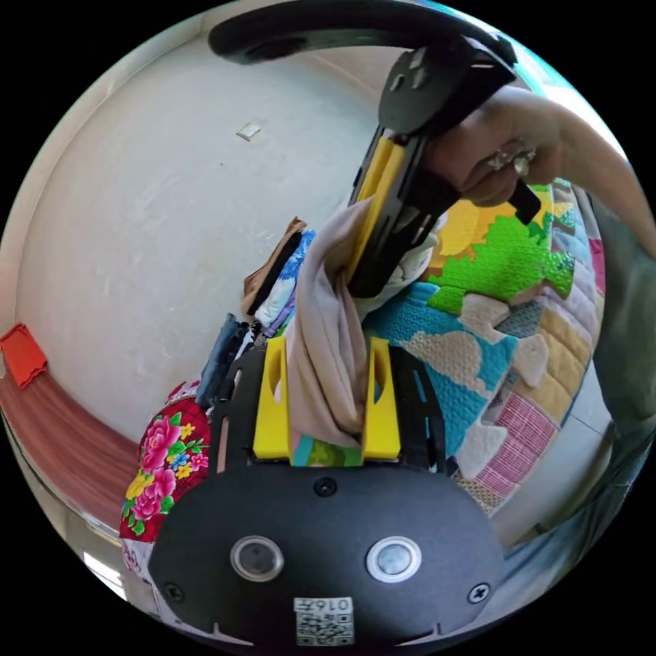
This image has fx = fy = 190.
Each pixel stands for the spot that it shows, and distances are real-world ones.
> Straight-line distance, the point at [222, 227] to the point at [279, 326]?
59.1cm
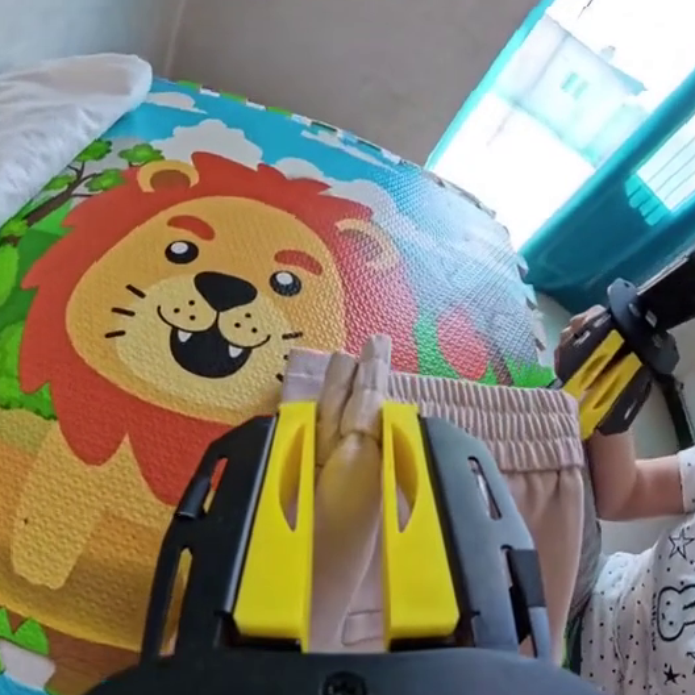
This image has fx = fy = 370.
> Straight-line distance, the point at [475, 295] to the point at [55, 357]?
37.8cm
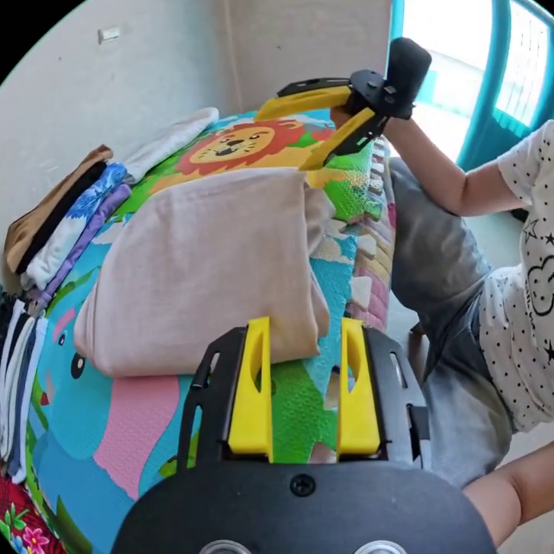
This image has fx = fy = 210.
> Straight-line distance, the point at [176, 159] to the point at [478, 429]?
94.5cm
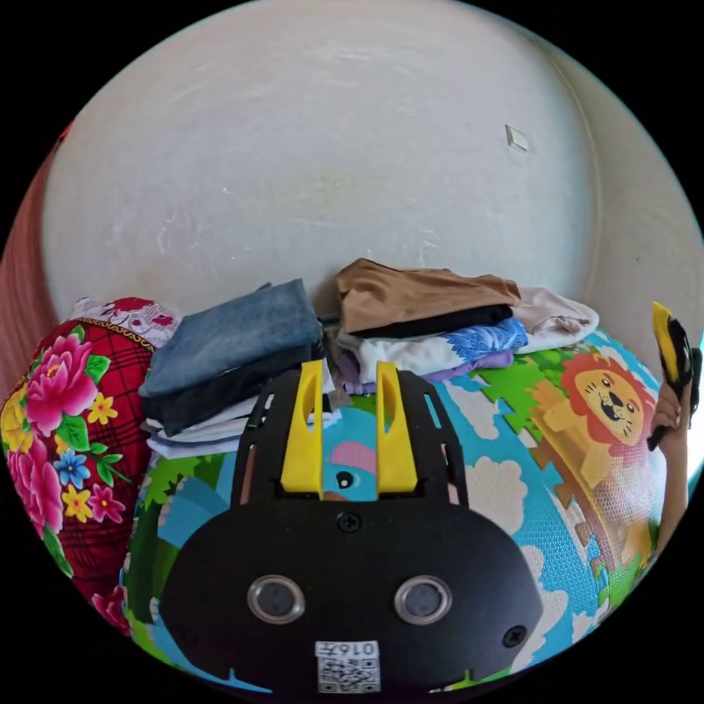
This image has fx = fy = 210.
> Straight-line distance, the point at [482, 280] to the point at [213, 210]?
69.9cm
